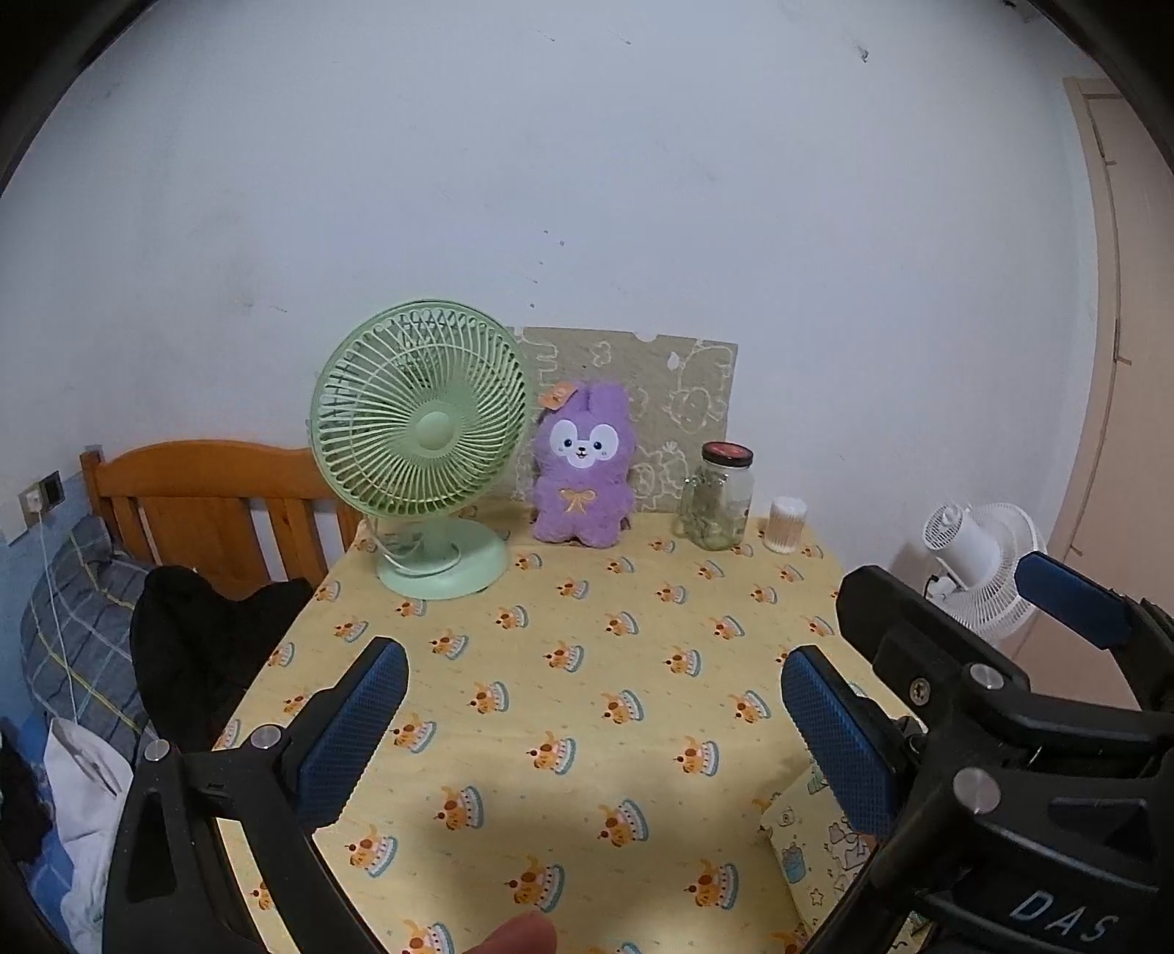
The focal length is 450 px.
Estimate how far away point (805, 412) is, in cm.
65.6
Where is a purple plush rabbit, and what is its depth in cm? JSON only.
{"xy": [585, 442], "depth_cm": 58.6}
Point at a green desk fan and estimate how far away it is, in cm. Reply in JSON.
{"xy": [422, 402], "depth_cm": 35.7}
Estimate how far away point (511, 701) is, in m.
0.367
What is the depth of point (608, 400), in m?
0.606
